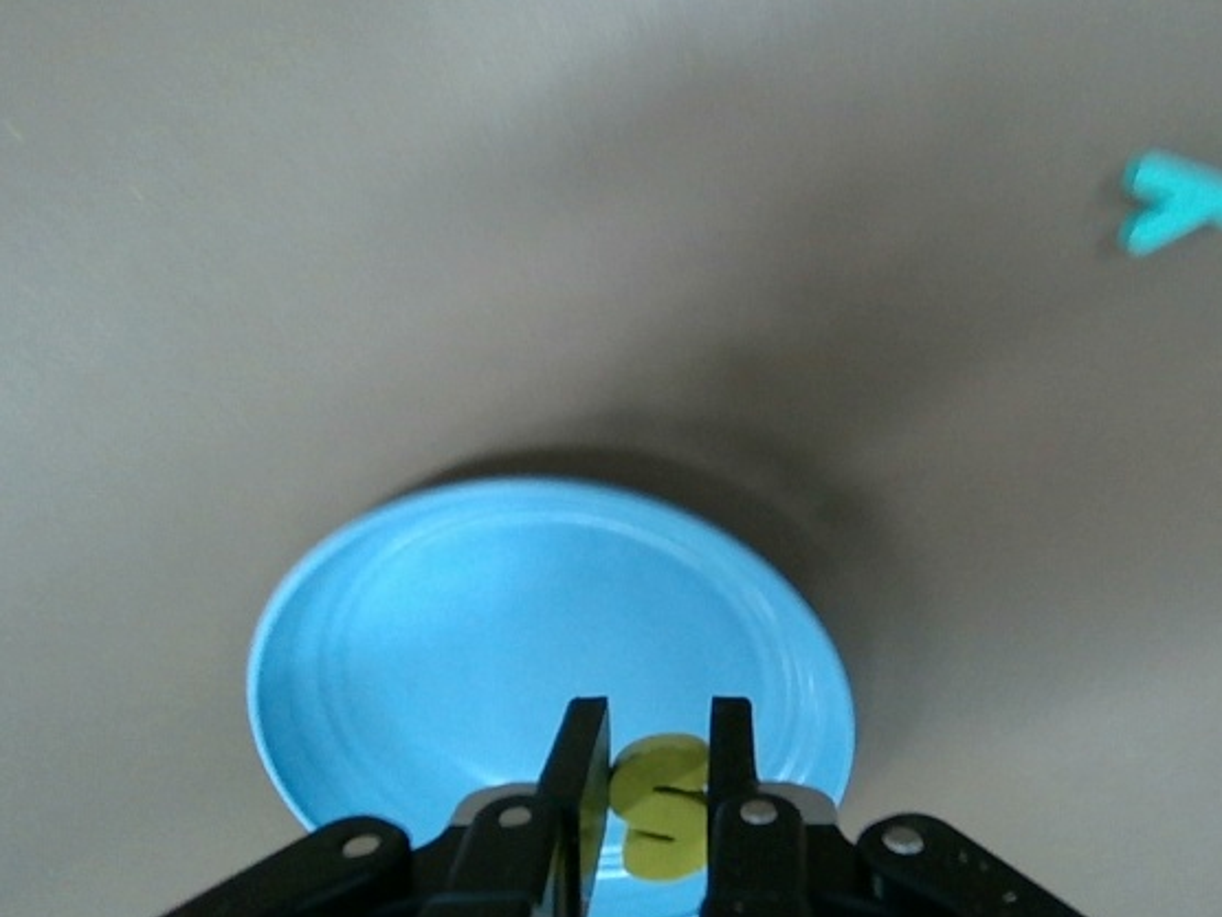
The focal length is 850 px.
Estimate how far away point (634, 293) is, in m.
0.244
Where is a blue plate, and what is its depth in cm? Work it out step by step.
Location: (423, 656)
Edges: (248, 683), (819, 623)
Size in the image = √((819 − 248)² + (683 − 623)²) = 574 px
Actual size ≈ 17.9 cm
Depth = focal length × actual size ÷ size in the image = 850 × 17.9 ÷ 574 = 26.5 cm
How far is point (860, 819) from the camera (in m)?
0.328
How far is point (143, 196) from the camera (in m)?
0.234
